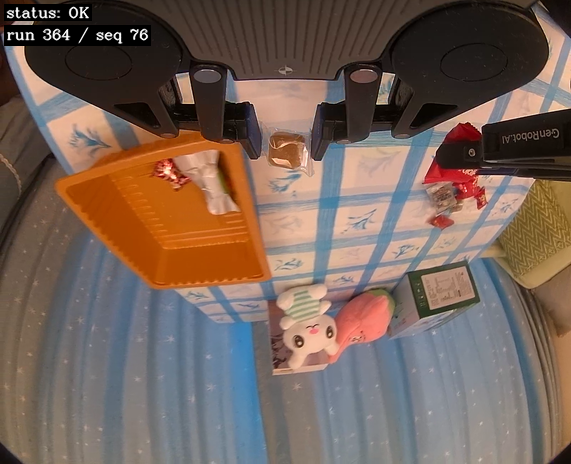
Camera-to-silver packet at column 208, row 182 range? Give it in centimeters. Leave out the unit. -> 29.2
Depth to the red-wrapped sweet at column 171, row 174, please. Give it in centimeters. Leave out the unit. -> 28.9
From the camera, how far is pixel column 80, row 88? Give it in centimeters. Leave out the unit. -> 5.0
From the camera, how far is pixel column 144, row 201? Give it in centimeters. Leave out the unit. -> 34.1
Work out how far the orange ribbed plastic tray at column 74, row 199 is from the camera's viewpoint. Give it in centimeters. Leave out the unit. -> 23.6
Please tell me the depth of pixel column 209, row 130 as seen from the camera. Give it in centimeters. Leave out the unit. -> 8.7
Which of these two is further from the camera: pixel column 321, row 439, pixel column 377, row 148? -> pixel column 321, row 439
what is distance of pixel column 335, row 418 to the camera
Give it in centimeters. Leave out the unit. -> 69.3
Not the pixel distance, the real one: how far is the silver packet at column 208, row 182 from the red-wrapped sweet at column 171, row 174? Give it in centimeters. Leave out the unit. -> 4.6
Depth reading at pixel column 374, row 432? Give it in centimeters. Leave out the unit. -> 63.3
